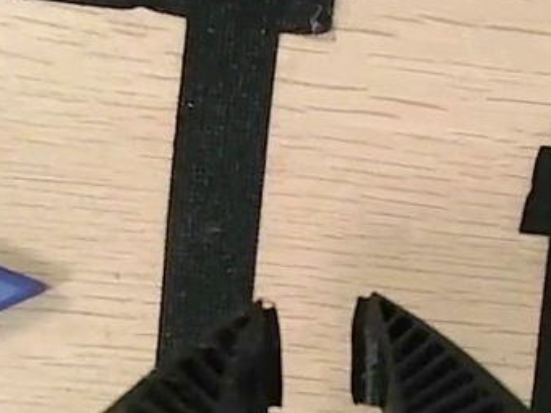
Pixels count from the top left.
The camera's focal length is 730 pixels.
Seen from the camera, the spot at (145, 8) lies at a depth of 15.3 cm.
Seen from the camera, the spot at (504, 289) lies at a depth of 15.3 cm.
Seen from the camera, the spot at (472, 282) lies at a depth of 15.3 cm.
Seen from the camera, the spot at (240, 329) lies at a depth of 11.8 cm.
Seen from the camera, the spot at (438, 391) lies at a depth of 10.3 cm.
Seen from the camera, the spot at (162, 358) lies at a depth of 15.3 cm.
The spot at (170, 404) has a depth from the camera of 10.1 cm.
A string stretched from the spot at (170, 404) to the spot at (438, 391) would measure 3.8 cm.
